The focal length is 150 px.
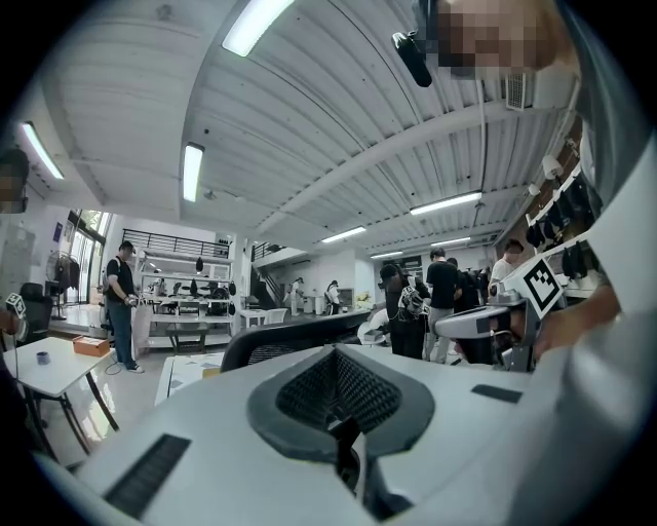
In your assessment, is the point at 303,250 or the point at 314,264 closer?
the point at 303,250

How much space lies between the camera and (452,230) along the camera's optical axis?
3886 millimetres

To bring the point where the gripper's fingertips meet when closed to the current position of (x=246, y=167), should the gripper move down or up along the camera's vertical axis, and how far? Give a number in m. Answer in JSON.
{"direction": "up", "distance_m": 1.434}

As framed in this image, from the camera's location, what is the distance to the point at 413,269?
16.139 feet

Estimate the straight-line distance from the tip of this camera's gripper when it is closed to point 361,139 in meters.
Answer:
2.099

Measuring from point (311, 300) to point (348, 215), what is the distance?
11.670ft

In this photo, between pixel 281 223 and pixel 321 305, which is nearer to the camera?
pixel 281 223

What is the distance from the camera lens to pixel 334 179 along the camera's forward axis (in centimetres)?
201.8

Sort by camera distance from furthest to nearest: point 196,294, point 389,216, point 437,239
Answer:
point 437,239
point 389,216
point 196,294

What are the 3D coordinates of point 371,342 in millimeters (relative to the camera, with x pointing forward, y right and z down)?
(1481, 432, 817)

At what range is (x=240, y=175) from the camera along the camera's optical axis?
1.975 metres

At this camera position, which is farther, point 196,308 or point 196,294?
point 196,308

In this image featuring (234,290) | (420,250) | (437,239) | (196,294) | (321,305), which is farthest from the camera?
(321,305)

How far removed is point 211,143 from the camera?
131.6cm

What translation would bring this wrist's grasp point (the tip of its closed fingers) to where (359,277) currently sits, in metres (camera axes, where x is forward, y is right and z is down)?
(4.722, 0.952, 0.381)

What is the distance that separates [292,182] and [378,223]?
7.766 ft

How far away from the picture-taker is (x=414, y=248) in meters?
4.662

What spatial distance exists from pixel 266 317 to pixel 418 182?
3.497 m

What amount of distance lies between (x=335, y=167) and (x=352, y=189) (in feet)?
1.939

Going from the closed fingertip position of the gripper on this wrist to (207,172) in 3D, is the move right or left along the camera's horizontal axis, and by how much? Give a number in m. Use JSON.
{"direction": "left", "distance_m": 1.836}

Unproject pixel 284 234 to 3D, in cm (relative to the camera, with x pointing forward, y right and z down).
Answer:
(444.1, -132.4, -87.6)

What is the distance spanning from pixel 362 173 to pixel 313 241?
327.0cm

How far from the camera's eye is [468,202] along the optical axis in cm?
245.9

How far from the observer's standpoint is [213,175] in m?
1.846

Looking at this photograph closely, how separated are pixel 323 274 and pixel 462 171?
15.477 ft

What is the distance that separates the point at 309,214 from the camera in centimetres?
334.7

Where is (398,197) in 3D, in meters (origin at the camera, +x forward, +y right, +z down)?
(2.681, 1.324, -1.274)
